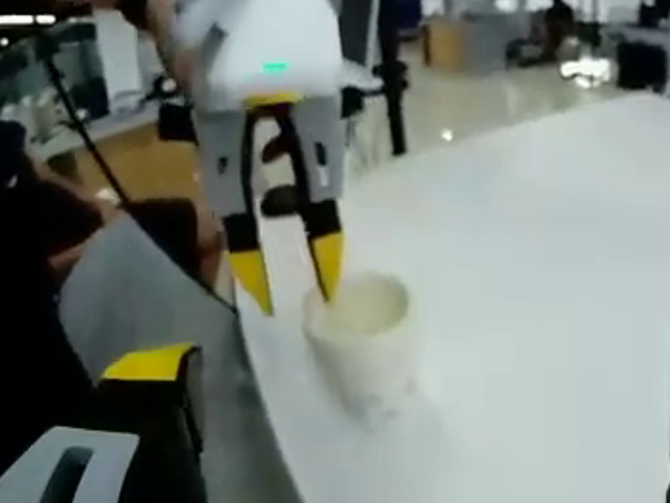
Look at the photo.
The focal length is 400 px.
> How far does point [341, 481] lie from the point of view of this shot in millimetres? Number only.
267
> Does point [238, 448] or the cup at [366, 341] sit farther from the camera?
point [238, 448]
> From where the camera is, is point [634, 266] the more distant one compared to point [491, 41]? True or false?
False
> How much distance lies between the cup at [366, 341] and point [238, 448], point to point in millimetres? Number only.
170
> Of point [462, 56] and point [224, 209], is the latter farther from the camera? True or false?
False
> Depth reading at point [460, 452] in millimetres? Number only.
265
